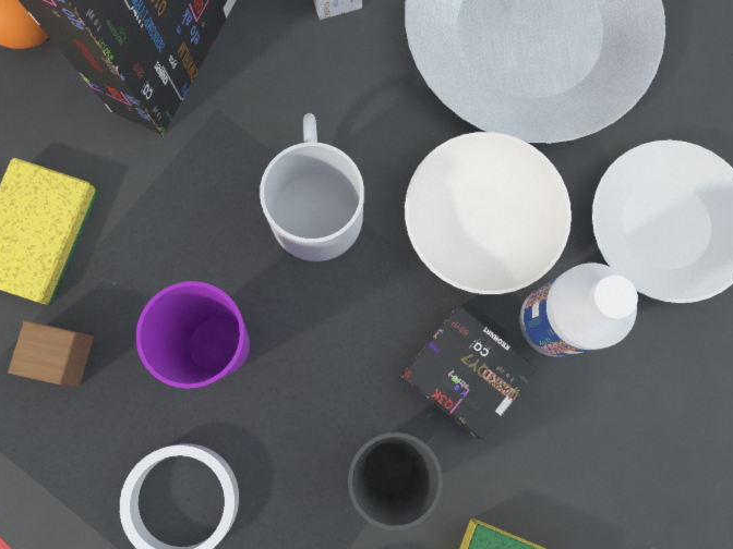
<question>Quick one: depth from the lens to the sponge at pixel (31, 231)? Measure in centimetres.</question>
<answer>63.1</answer>
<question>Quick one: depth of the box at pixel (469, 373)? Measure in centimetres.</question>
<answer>61.4</answer>
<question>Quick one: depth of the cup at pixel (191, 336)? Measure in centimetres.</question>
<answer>63.9</answer>
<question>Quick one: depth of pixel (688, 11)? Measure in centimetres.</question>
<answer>70.6</answer>
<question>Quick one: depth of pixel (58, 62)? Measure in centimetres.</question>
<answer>68.4</answer>
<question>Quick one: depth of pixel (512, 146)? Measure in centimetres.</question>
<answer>64.9</answer>
